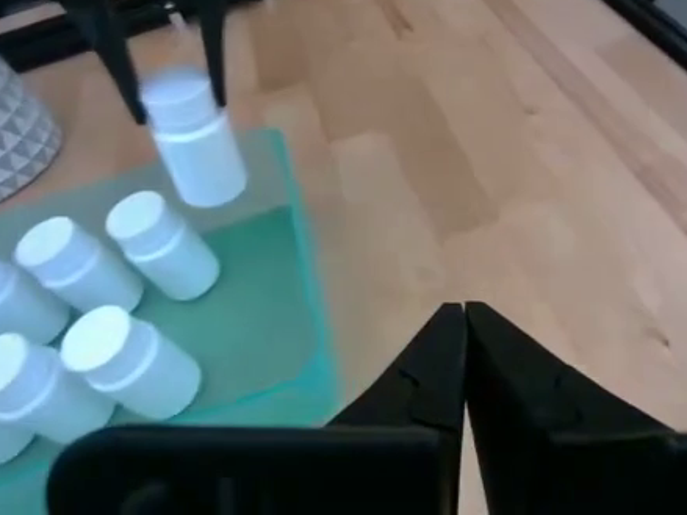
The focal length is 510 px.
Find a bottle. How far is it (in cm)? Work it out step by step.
Pixel: (188, 121)
Edges: (169, 69), (219, 204)
Apparent size = √((219 - 169)² + (204 - 69)²) = 144 px
Physical size ≈ 7.6 cm
Depth = focal length × physical size / apparent size = 510 × 7.6 / 144 = 26.9 cm
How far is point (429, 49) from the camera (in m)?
0.467
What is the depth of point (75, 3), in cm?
22.6
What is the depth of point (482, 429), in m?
0.088
